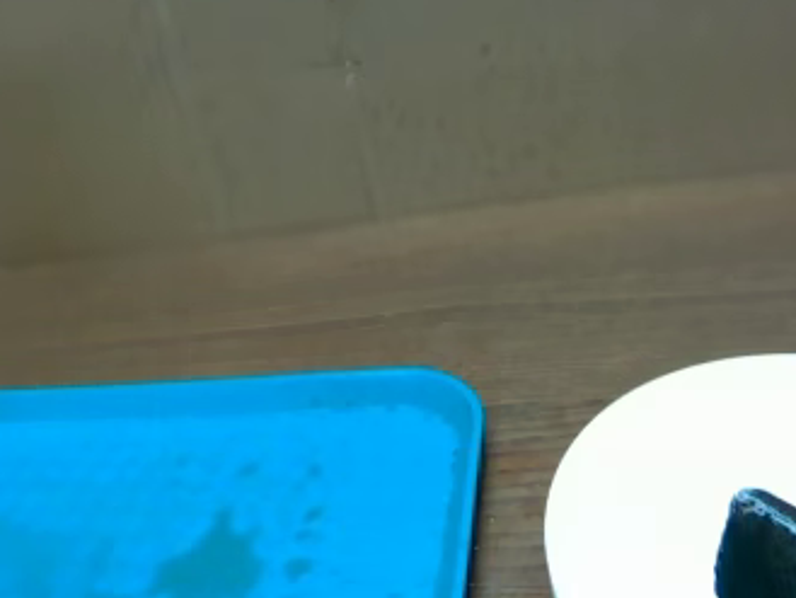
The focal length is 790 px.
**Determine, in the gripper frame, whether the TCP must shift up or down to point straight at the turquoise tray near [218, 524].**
down

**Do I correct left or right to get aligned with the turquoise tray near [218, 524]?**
left

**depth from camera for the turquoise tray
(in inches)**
~14.5 in

